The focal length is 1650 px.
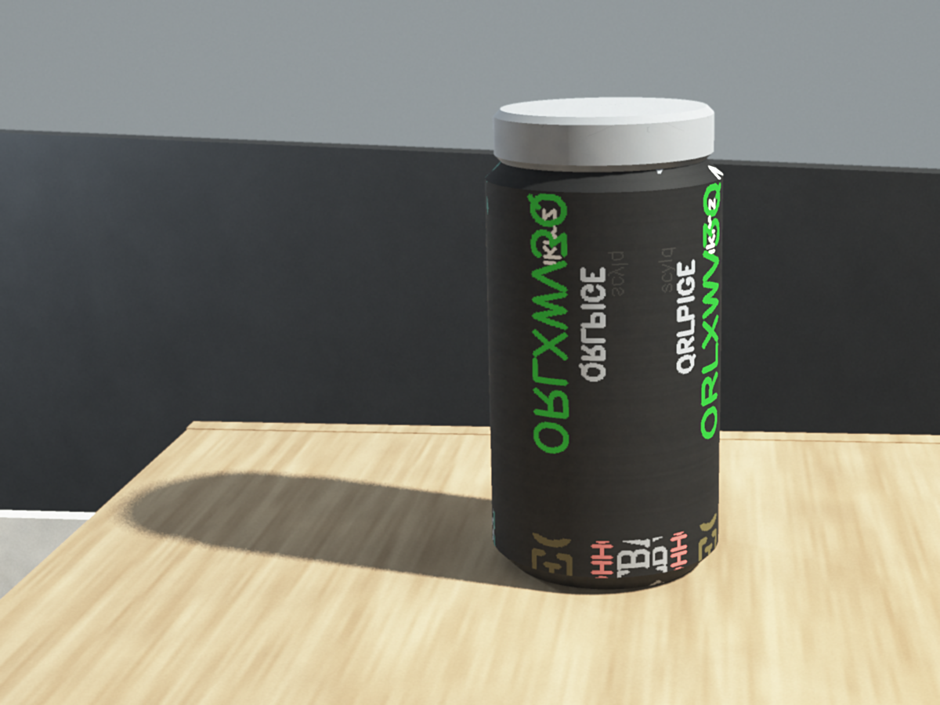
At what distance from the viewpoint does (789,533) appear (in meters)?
0.525

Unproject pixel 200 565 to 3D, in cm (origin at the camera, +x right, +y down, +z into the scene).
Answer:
(-8.3, 6.6, 50.9)

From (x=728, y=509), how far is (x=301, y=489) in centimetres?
14.8

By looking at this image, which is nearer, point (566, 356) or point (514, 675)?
point (514, 675)

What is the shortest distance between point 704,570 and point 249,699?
15.0 centimetres

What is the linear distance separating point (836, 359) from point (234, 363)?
0.432m

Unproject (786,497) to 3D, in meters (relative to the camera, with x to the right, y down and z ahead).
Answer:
(0.107, 0.049, 0.560)

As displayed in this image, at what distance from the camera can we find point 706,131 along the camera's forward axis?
464 mm

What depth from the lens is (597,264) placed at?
454mm

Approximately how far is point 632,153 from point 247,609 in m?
0.169

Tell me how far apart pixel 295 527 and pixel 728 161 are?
19.45 inches

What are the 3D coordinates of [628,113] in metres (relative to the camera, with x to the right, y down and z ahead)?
(0.044, -0.066, 0.457)

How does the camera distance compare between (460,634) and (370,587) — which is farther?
(370,587)

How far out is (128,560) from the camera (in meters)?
0.515

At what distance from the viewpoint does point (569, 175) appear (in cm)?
45.4

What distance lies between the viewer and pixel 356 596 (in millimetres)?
482

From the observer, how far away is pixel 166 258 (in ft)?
3.825

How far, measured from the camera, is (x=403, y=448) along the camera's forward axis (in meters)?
0.625

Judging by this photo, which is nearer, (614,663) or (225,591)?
(614,663)

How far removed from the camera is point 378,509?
55.7cm

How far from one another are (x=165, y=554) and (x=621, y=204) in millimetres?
185
